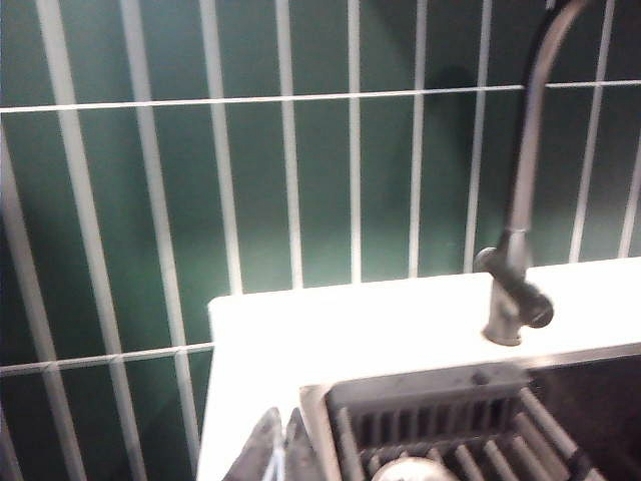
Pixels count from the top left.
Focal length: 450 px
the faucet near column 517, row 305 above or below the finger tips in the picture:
Above.
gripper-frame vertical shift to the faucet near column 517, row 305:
216 millimeters down.
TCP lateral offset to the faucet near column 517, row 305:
207 millimeters to the right.
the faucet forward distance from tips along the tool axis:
330 millimeters.
